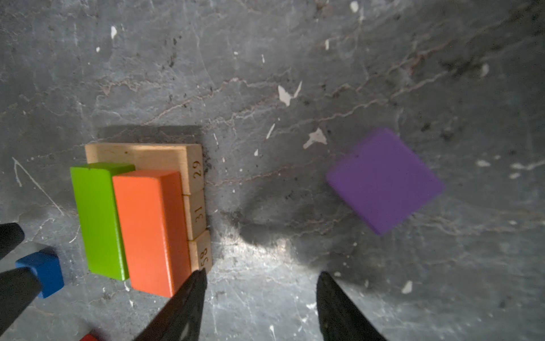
The fingertips would come level with the green block at <91, 176> after a forward move of one inch.
The gripper's vertical error to the purple block at <381, 179>, expressed in its own frame, is two inches up.
Relative to where the gripper currently aims, the green block at <91, 176> lies three inches to the left and two inches up.
The TCP must translate sideways to align with the purple block at <381, 179>, by two inches to the right.
